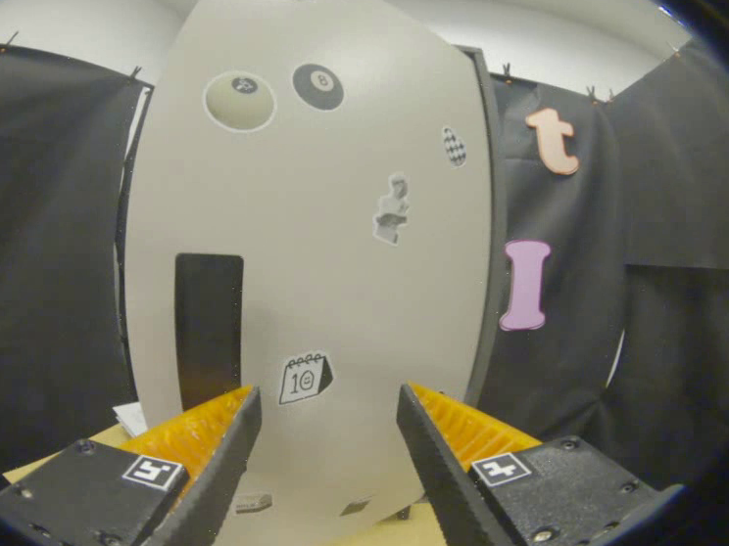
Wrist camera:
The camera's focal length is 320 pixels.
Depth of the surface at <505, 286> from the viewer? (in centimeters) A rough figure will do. Looks like 94 centimetres.
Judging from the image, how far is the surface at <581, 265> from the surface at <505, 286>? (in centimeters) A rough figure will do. Estimated: 29 centimetres.
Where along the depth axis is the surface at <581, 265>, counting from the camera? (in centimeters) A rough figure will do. Maybe 85 centimetres.
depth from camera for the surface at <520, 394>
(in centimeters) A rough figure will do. The depth is 93 centimetres.
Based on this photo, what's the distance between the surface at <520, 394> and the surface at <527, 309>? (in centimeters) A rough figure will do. Approximately 35 centimetres.
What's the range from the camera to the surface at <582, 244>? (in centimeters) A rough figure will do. Estimated at 84 centimetres.
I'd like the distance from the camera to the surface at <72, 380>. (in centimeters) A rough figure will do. Estimated at 63 centimetres.
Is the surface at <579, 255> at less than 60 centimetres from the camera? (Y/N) N
